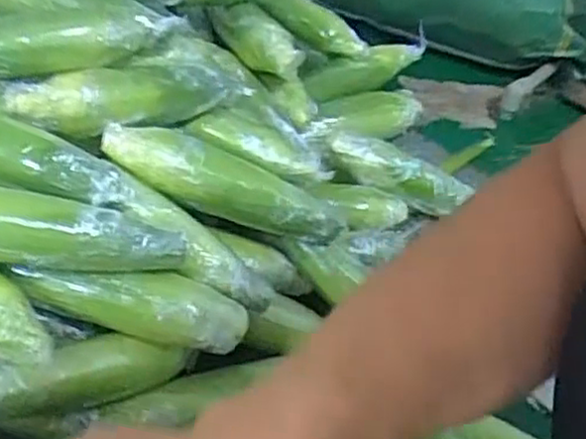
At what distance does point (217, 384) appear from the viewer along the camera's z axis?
63.1 cm

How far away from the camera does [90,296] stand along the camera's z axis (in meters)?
0.564

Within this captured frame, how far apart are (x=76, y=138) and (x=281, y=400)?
1.233ft

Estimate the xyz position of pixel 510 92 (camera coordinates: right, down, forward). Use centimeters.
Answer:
(32.8, -19.4, 111.3)

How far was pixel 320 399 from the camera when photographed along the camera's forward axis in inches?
12.27

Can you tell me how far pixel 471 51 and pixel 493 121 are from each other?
5.35 inches

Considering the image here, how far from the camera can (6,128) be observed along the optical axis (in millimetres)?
564

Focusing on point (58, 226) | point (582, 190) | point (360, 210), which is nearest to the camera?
point (582, 190)

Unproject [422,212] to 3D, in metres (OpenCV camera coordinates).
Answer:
(0.152, -0.009, 0.863)

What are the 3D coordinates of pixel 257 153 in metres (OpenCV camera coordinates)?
(-0.036, -0.066, 0.705)

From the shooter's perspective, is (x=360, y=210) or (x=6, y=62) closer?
(x=6, y=62)

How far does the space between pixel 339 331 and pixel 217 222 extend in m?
0.359

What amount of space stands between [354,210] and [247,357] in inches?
10.01

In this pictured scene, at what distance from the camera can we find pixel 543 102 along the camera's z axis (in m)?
1.135

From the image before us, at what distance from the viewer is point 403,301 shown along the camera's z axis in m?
0.349

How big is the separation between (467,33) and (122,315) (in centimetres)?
78.0

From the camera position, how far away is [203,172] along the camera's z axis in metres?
0.636

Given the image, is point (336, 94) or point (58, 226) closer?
point (58, 226)

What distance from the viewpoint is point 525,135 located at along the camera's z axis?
1073mm

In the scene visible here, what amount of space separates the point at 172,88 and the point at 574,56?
717 mm

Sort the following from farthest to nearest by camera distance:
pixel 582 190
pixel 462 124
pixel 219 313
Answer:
pixel 462 124, pixel 219 313, pixel 582 190

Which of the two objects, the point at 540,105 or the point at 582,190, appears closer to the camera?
the point at 582,190

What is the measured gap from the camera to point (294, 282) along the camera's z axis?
0.720m
